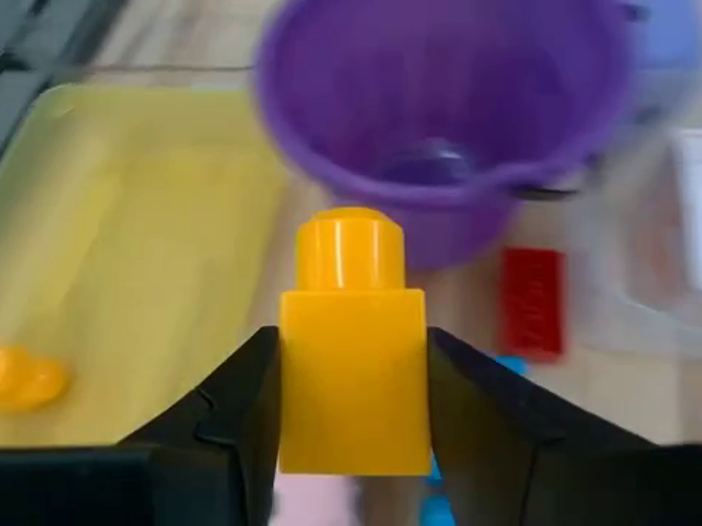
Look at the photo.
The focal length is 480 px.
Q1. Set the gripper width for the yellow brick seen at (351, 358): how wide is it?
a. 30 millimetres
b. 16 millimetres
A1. a

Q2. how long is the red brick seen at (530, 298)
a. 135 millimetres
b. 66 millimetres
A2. b

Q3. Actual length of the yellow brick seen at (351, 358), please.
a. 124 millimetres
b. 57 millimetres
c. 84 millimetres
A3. b

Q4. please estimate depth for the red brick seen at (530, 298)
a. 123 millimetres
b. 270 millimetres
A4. b

